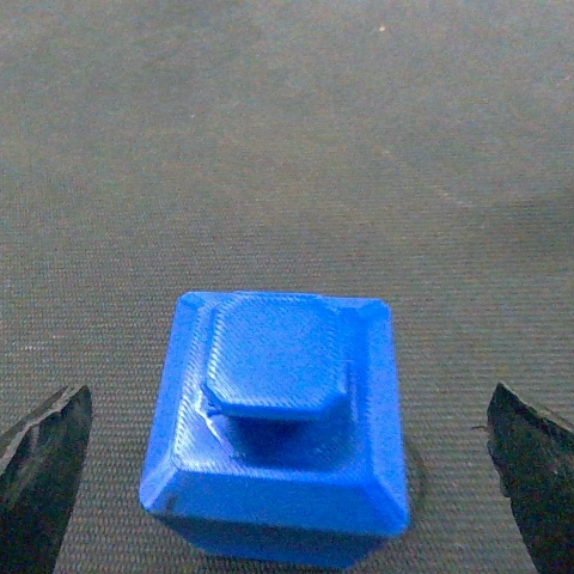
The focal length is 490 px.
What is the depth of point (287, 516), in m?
0.08
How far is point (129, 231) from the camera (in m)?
0.22
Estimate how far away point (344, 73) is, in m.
0.28
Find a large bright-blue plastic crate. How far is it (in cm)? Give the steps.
Pixel: (276, 460)
Endpoints: (155, 418), (400, 436)
Size in pixels = sqrt((400 - 155)^2 + (436 - 418)^2) = 246 px
True size ≈ 4.3 cm
Distance from the camera = focal length * true size / size in pixels = 490 * 4.3 / 246 = 8.6 cm
